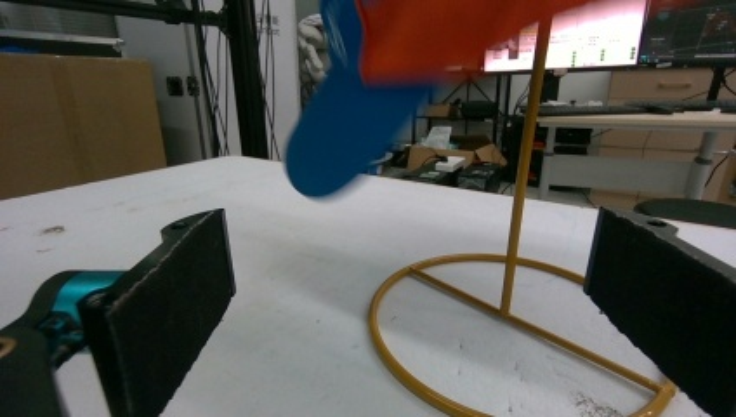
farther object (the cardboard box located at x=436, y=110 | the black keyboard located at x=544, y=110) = the cardboard box
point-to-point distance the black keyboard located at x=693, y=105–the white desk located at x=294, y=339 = 179 centimetres
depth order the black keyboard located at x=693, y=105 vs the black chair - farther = the black keyboard
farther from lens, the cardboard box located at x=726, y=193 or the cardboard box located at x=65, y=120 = the cardboard box located at x=726, y=193
